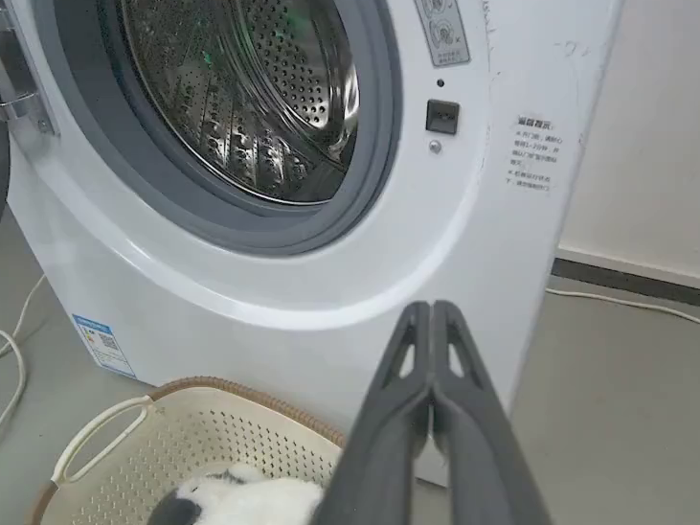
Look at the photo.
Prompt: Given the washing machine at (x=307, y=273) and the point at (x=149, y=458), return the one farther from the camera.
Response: point at (x=149, y=458)

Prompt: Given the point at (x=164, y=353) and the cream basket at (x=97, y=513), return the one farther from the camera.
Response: point at (x=164, y=353)

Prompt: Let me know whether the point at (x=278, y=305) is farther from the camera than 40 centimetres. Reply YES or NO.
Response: YES

